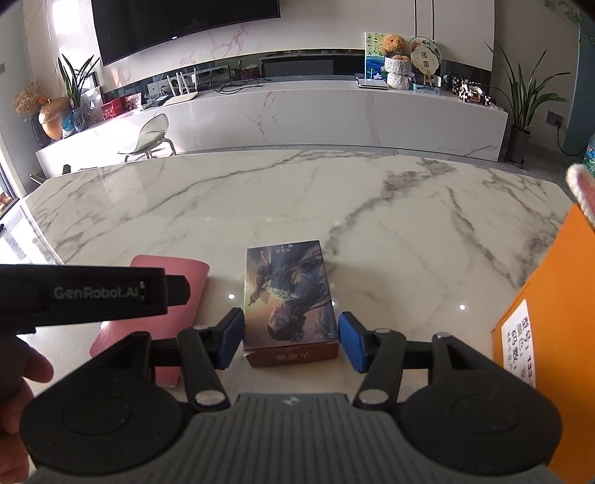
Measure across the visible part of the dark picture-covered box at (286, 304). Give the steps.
Real size ≈ 7.7 cm
Endpoints: (280, 244), (293, 364)
Size in the image = sqrt((293 - 280)^2 + (364 - 244)^2) = 121 px
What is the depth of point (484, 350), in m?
0.152
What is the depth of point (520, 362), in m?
0.109
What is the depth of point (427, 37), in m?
1.026
